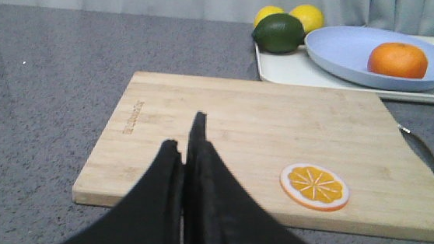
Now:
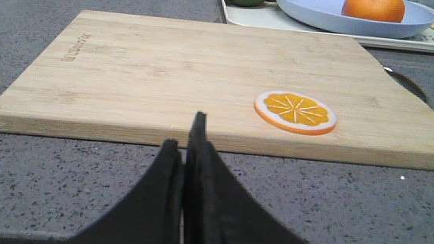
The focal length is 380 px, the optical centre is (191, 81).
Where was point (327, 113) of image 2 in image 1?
[342, 189]
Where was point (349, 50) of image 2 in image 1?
[371, 110]
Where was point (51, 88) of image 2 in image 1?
[117, 164]
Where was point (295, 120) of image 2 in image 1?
[313, 197]
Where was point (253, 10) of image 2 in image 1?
[285, 58]
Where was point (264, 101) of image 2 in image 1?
[288, 176]
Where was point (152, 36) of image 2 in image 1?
[194, 100]
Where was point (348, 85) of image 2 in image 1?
[364, 154]
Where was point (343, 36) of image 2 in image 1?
[367, 92]
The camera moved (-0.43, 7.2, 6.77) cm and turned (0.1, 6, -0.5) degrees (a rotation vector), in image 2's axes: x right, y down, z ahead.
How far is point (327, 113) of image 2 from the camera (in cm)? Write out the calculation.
Same point in image 1: (342, 189)
Lens distortion: small
Without the rotation = (342, 189) rotated by (-0.1, -6, 0.5) degrees = (297, 187)
Disparity in y = 187 − 113 = 74 px
Pixels from centre = 187 − 81 = 106 px
Depth = (focal length × move down − pixels from centre × move ahead) ÷ disparity = (380 × 7.2 − 106 × 6.77) ÷ 74 = (2736 − 717.62) ÷ 74 = 2018.38 ÷ 74 = 27.3 cm
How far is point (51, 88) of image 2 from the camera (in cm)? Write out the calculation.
Same point in image 1: (117, 164)
Lens distortion: small
Without the rotation = (117, 164) rotated by (-0.1, -6, 0.5) degrees = (74, 166)
Disparity in y = 166 − 88 = 78 px
Pixels from centre = 166 − 81 = 85 px
Depth = (focal length × move down − pixels from centre × move ahead) ÷ disparity = (380 × 7.2 − 85 × 6.77) ÷ 78 = (2736 − 575.45) ÷ 78 = 2160.55 ÷ 78 = 27.7 cm
